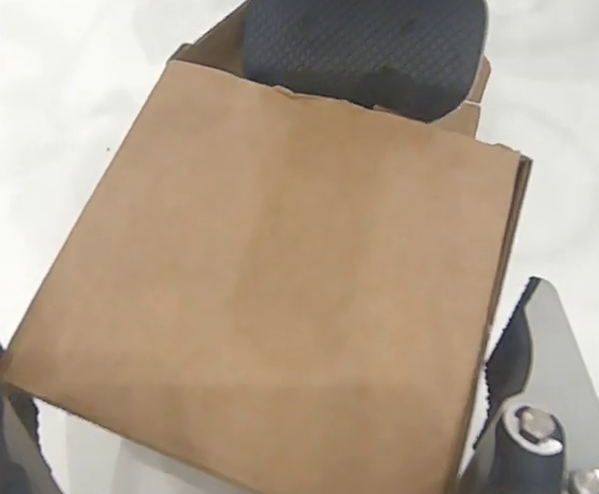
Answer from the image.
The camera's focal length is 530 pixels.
| which nearer the surface at 251,364 or the surface at 148,33 | The surface at 251,364 |
| 3D dist the surface at 310,425 to the surface at 262,323 | 0.02 m |
| estimated depth of the surface at 434,469 | 0.09 m |
